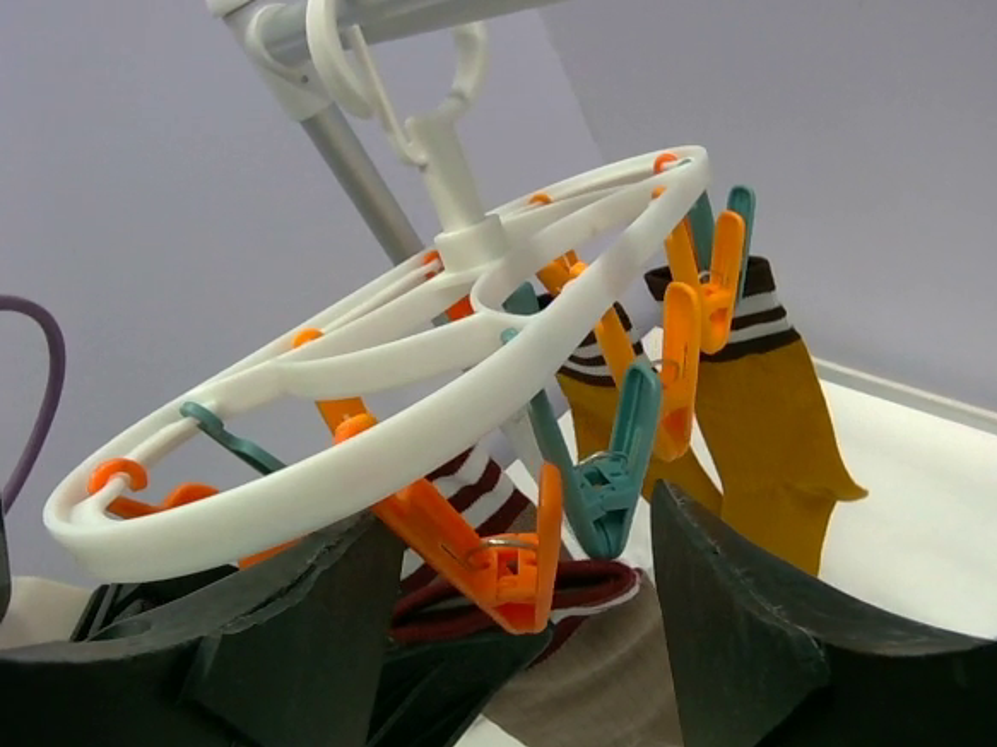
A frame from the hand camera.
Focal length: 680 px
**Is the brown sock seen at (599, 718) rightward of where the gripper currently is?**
Yes.

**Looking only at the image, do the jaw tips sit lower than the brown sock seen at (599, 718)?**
No.

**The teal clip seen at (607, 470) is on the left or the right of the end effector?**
Right.

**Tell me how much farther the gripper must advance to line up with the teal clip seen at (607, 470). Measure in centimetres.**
Approximately 1.9 centimetres.

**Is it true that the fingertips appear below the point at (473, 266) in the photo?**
Yes.

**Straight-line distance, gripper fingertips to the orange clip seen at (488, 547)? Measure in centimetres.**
Approximately 1.4 centimetres.

